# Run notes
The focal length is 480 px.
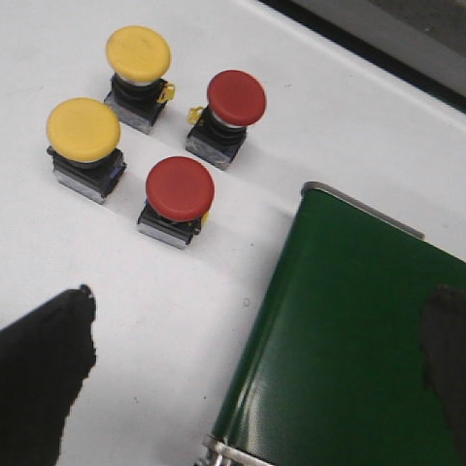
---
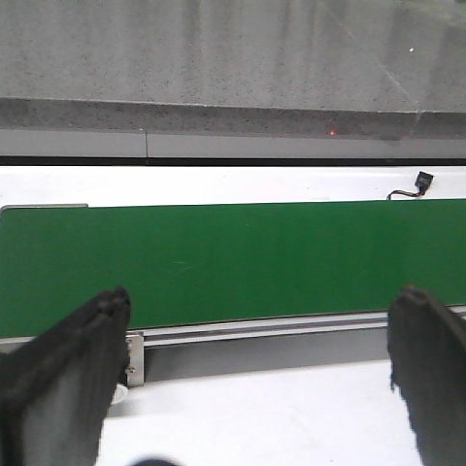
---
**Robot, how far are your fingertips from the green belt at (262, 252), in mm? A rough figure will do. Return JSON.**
{"answer_mm": 332}

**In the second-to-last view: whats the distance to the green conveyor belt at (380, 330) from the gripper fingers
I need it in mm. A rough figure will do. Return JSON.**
{"answer_mm": 180}

